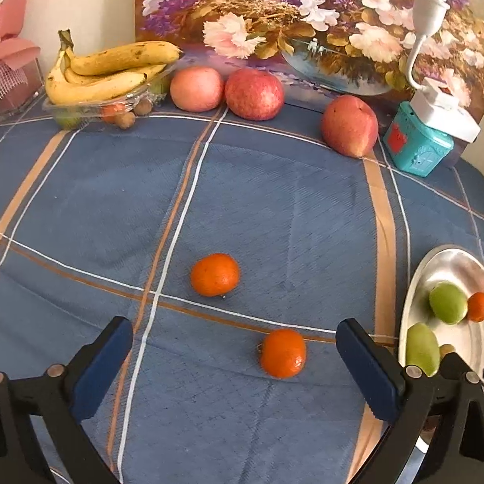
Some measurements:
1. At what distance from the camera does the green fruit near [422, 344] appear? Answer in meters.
Depth: 0.147 meters.
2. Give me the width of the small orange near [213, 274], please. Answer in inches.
The small orange near [213, 274]: about 1.4 inches.
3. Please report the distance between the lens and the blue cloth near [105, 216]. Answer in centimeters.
It's 21.7 centimeters away.
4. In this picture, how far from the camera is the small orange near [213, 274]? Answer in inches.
Somewhere near 6.7 inches.
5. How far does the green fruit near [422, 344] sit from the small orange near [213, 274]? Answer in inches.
Approximately 7.3 inches.
